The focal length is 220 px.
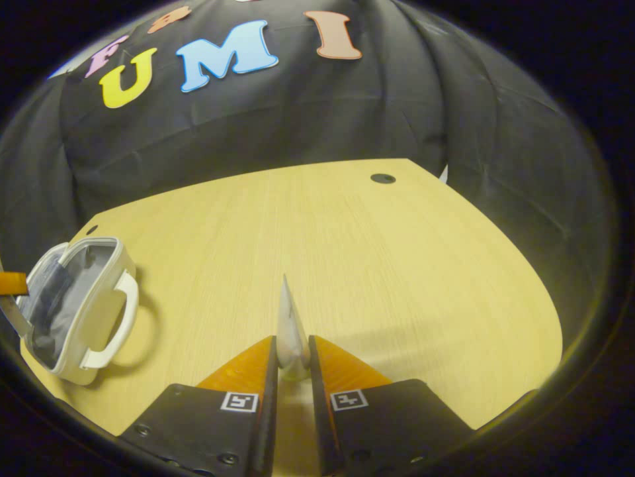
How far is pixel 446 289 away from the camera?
0.20m

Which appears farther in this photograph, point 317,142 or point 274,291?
point 317,142

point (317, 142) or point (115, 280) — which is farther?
point (317, 142)

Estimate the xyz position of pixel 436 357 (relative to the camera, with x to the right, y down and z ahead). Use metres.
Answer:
(0.119, 0.124, 0.146)

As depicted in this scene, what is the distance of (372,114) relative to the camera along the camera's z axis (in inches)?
21.27

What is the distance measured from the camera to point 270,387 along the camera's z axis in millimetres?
73

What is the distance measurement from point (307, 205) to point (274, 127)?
38.7 centimetres

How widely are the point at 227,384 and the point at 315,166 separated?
0.52 metres

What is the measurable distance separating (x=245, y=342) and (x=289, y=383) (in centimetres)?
6.7

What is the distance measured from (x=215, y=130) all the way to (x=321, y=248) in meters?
0.57

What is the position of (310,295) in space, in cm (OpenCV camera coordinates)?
(-0.6, 6.9, 21.8)

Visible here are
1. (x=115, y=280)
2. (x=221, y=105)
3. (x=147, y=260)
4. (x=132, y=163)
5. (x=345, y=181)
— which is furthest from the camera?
(x=132, y=163)

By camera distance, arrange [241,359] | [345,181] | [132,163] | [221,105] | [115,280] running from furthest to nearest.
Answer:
[132,163]
[221,105]
[345,181]
[115,280]
[241,359]

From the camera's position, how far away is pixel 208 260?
0.27 metres

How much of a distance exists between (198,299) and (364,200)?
1.028 feet

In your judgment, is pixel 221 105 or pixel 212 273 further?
pixel 221 105

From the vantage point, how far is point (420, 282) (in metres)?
0.22

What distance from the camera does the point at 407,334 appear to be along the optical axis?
17.2 centimetres

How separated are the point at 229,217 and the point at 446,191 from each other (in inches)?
17.38

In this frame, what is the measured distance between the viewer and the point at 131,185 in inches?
22.99

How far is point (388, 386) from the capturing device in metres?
0.07

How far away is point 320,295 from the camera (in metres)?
0.22

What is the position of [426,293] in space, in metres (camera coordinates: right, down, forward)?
(0.124, 0.068, 0.205)
